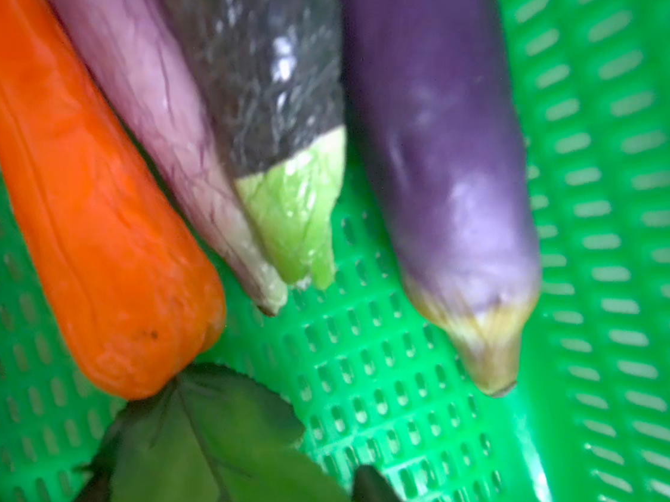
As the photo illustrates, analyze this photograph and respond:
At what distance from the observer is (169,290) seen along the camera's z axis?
81 mm

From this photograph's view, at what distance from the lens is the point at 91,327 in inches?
2.91

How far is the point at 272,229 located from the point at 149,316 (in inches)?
1.25

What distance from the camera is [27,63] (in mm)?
71

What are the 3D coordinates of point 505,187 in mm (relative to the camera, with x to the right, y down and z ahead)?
(35, -13, 98)

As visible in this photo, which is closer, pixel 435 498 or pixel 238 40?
pixel 238 40

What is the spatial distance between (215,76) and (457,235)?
60mm

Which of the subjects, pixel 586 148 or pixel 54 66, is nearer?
pixel 54 66

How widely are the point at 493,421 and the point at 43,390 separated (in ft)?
0.44

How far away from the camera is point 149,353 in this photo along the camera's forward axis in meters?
0.08

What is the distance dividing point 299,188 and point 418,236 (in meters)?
0.03

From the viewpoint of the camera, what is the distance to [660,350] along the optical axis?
4.26 inches

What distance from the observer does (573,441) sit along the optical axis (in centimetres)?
13.4

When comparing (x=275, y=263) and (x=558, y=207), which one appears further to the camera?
(x=558, y=207)

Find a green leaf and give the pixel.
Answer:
(214, 499)

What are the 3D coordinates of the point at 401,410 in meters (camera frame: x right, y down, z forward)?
(0.018, 0.045, 0.126)

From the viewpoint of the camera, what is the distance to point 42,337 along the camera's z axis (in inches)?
3.78

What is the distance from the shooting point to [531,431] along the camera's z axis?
138 millimetres
